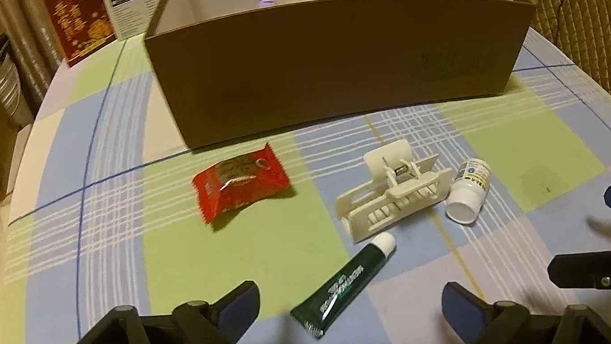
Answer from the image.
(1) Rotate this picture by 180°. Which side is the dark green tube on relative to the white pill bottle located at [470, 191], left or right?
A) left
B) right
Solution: B
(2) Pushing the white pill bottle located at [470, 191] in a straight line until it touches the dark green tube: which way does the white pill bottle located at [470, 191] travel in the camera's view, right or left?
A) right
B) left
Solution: B
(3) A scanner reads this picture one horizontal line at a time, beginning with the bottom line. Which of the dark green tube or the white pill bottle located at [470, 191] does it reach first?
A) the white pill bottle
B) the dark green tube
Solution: B
